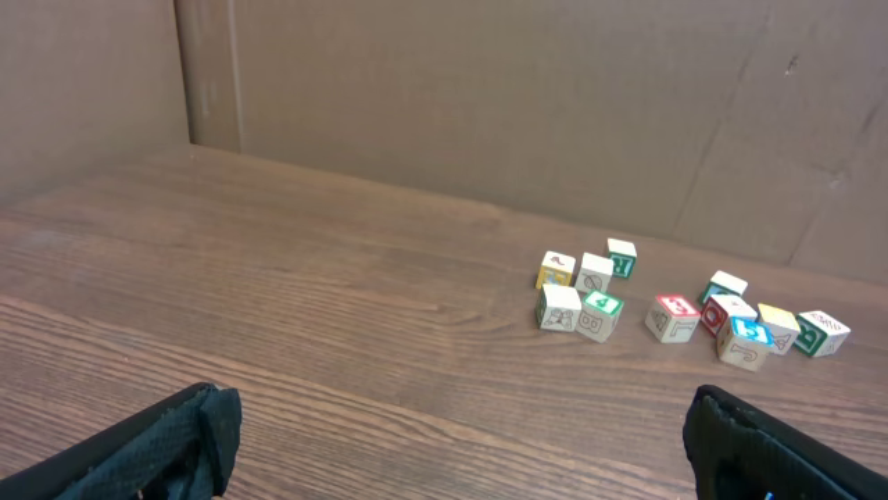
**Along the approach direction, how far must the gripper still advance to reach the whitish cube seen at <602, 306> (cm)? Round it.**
26cm.

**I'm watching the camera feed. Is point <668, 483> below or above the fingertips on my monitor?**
Below.

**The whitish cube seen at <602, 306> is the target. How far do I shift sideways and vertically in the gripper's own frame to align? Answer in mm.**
136mm right, 141mm down.

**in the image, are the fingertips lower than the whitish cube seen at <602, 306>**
Yes.

